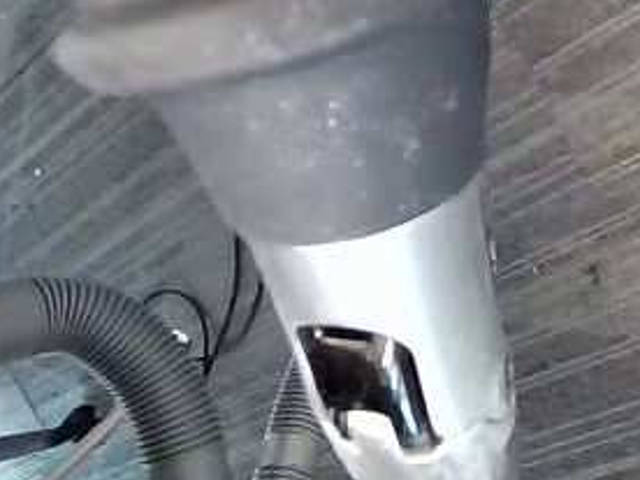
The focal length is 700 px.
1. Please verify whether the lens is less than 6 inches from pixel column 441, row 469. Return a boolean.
True
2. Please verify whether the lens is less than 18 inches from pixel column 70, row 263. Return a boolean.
False
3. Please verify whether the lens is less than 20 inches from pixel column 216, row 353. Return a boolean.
False
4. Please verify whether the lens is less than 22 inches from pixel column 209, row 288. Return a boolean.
False
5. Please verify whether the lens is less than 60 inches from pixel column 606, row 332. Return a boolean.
True
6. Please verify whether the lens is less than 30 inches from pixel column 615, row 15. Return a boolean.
True
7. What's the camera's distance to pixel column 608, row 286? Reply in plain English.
Measured from the camera, pixel column 608, row 286 is 24.9 inches away.
